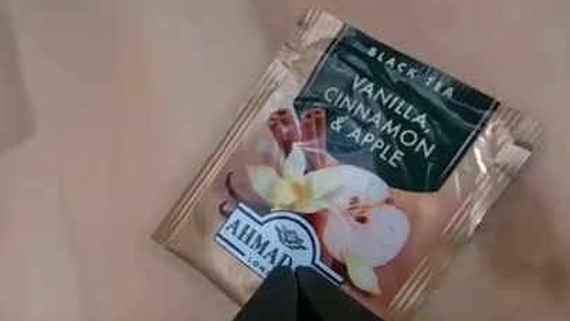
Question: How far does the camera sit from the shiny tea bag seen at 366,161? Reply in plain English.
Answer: 0.101 m, roughly.

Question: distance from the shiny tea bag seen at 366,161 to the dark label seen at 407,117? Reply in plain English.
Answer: 0.013 m or so.

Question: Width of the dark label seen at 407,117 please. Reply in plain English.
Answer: Probably around 0.038 m.

